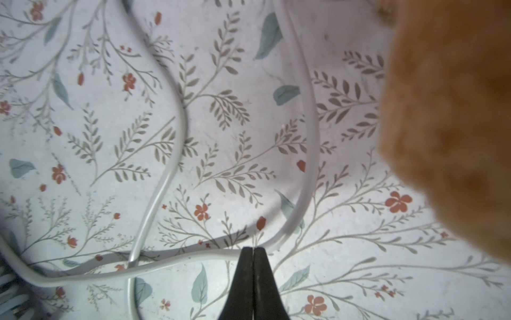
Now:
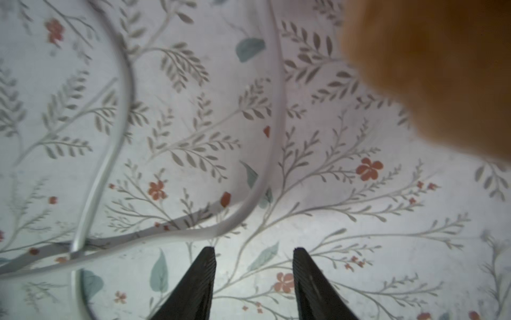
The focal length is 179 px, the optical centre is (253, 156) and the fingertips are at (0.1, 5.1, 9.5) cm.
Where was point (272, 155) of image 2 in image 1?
[308, 186]
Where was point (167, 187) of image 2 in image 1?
[210, 210]
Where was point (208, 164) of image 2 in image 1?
[246, 191]
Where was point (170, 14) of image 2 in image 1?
[219, 67]
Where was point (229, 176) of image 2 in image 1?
[265, 202]
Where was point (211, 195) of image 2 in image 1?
[248, 219]
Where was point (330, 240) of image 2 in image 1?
[360, 267]
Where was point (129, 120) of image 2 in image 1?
[182, 152]
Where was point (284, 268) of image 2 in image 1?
[315, 291]
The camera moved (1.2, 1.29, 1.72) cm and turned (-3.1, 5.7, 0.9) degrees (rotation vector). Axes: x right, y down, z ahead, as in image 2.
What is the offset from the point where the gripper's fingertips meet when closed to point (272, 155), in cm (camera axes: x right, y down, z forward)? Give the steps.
Match in image 1: (308, 186)
Lens distortion: small, but non-square pixels can throw off triangulation
Depth ≈ 11.5 cm
Right of the camera = (x - centre x) × depth / focal length = (272 - 253) × 11.5 / 179 = 1.2 cm
Down from the camera = (y - centre y) × depth / focal length = (155 - 156) × 11.5 / 179 = -0.1 cm
From the fingertips = (right, down, depth) - fingertips = (1.2, -0.1, 11.5) - (0.1, 5.1, 9.5) = (1.1, -5.2, 2.0) cm
If I closed now, would that point be between the fingertips? no
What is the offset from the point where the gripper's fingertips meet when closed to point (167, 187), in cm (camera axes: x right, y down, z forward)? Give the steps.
Match in image 1: (210, 210)
Lens distortion: small
Without the rotation = (210, 210) rotated by (3.1, -5.7, -0.9) degrees = (192, 202)
Disparity in x = 192 - 167 = 25 px
Pixels from centre = 192 - 253 = -61 px
Depth = (focal length × move right - pixels from centre × move ahead) / disparity = (179 × 1.2 - (-61) × 1.72) / 25 = (214.8 - (-104.92)) / 25 = 319.72 / 25 = 12.8 cm
Right of the camera = (x - centre x) × depth / focal length = (167 - 253) × 12.8 / 179 = -6.1 cm
Down from the camera = (y - centre y) × depth / focal length = (187 - 156) × 12.8 / 179 = 2.2 cm
From the fingertips = (right, down, depth) - fingertips = (-6.1, 2.2, 12.8) - (0.1, 5.1, 9.5) = (-6.2, -2.9, 3.3) cm
If I closed now, would that point be between the fingertips? no
